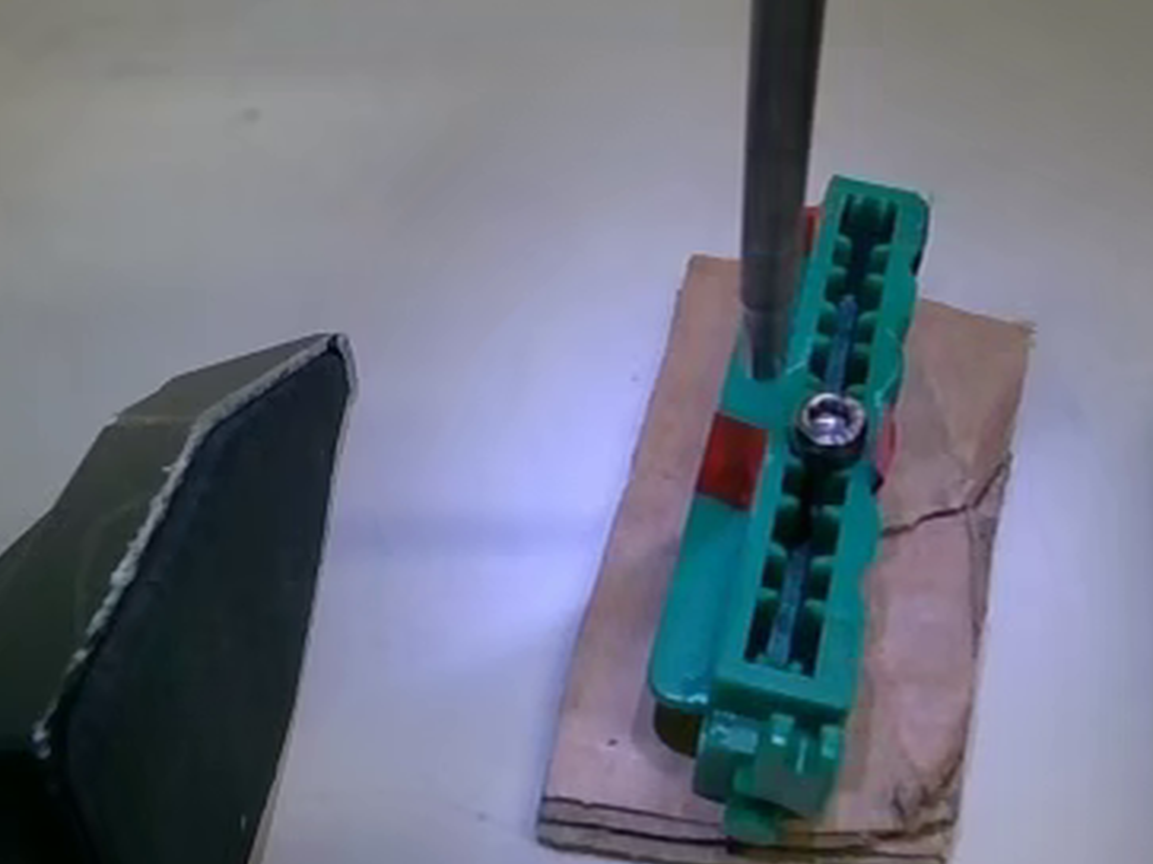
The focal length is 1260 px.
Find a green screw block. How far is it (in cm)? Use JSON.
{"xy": [760, 627], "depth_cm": 8.0}
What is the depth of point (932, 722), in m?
0.08
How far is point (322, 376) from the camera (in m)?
0.10
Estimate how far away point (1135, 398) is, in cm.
10.5
